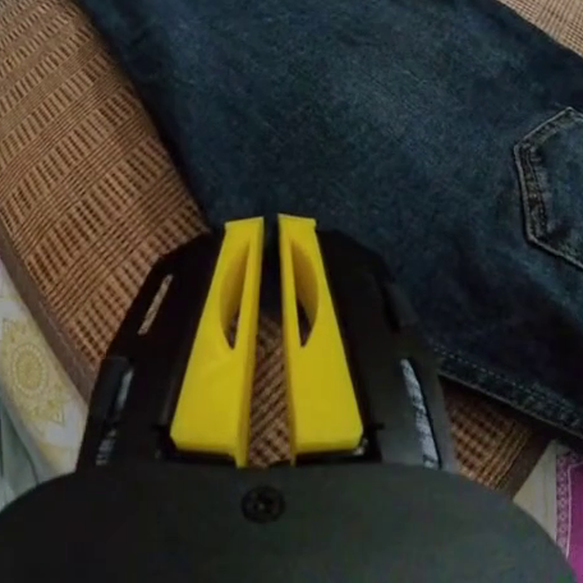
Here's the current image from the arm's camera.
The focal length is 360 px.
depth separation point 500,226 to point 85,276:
3.1cm.
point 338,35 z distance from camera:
22.9cm.
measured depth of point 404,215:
20.0cm.
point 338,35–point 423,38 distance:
6.9cm.
